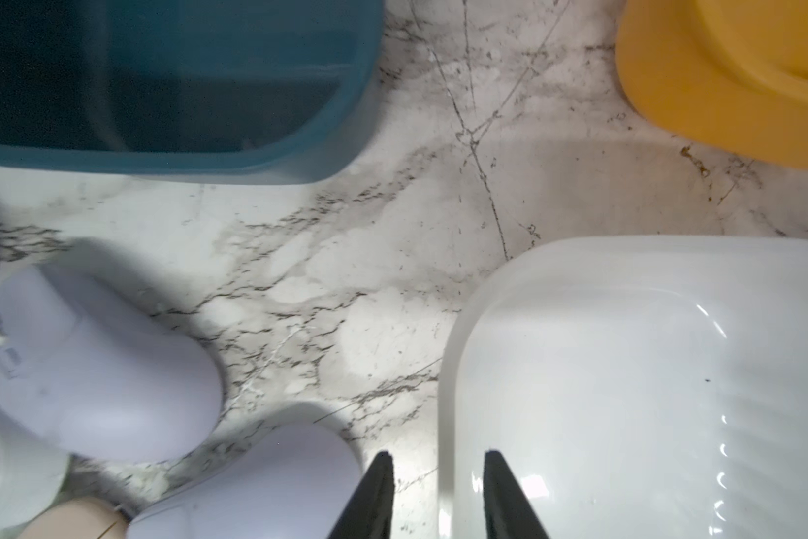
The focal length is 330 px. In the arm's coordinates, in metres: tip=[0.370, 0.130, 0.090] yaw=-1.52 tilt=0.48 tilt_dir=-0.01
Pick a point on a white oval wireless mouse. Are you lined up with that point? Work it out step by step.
White oval wireless mouse: pixel (109, 385)
Where the gripper would land: (444, 477)
Gap right in the picture ≈ -0.139 m
Gap up in the picture ≈ 0.013 m
Picture right, in the arm's axes = (cos(yaw), sin(yaw)) = (cos(-1.52), sin(-1.52)) = (0.051, -0.999)
Picture up, in the arm's axes = (-sin(yaw), cos(yaw)) = (0.999, 0.051)
Move = gap right * picture right + gap up * picture up = -0.139 * (0.051, -0.999) + 0.013 * (0.999, 0.051) = (0.006, 0.140) m
New position = tip + move = (0.370, 0.130) + (0.006, 0.140) = (0.376, 0.270) m
Length of the move = sqrt(0.006^2 + 0.140^2) = 0.140 m
Lined up (within 0.02 m)? 0.140 >= 0.02, so no
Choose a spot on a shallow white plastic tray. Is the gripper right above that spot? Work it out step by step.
Shallow white plastic tray: pixel (690, 385)
Where the gripper would land: (444, 477)
Gap right in the picture ≈ 0.125 m
Gap up in the picture ≈ 0.009 m
Picture right, in the arm's axes = (cos(yaw), sin(yaw)) = (cos(-1.52), sin(-1.52)) = (0.051, -0.999)
Picture up, in the arm's axes = (-sin(yaw), cos(yaw)) = (0.999, 0.051)
Move = gap right * picture right + gap up * picture up = 0.125 * (0.051, -0.999) + 0.009 * (0.999, 0.051) = (0.015, -0.124) m
New position = tip + move = (0.370, 0.130) + (0.015, -0.124) = (0.385, 0.006) m
Length of the move = sqrt(0.015^2 + (-0.124)^2) = 0.125 m
Lined up (within 0.02 m)? 0.125 >= 0.02, so no
